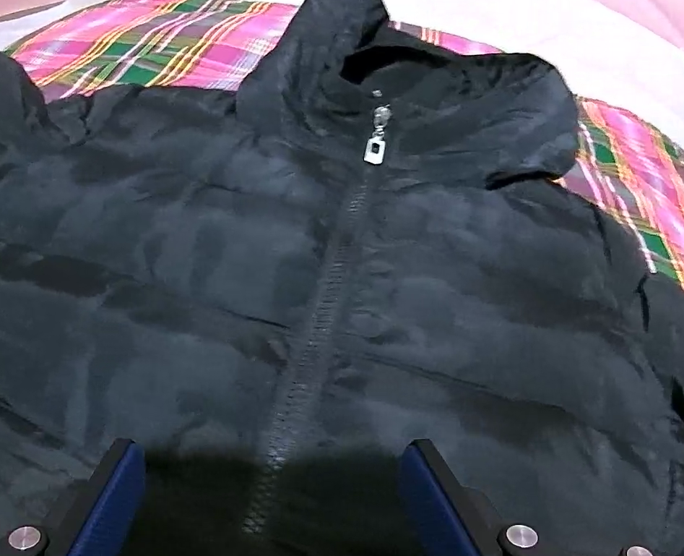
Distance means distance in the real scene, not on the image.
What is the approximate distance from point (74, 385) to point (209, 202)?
118mm

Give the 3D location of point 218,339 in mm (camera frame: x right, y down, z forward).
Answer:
(-46, 23, 161)

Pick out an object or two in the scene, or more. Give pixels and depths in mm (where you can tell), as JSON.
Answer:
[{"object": "plaid cover", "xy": [669, 173]}, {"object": "jacket", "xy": [165, 297], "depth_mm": 169}]

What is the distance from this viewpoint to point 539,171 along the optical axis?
11.37 inches

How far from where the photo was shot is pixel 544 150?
29.5 centimetres

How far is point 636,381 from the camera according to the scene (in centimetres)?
19.0

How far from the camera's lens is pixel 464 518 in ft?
0.25

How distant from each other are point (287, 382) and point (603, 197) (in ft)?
1.35

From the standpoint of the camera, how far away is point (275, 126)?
0.914 feet

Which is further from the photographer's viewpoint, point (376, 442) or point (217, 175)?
point (217, 175)

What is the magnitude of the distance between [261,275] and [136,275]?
0.176ft

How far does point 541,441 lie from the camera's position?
0.15 m

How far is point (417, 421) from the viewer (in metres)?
0.15

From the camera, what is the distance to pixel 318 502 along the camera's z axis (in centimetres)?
12.5

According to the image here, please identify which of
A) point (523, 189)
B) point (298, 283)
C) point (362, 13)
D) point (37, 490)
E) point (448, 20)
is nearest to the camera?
point (37, 490)

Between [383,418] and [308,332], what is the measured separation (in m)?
0.05

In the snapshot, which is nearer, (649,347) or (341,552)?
(341,552)

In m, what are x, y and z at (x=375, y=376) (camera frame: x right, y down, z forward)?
(0.013, 0.037, 0.165)
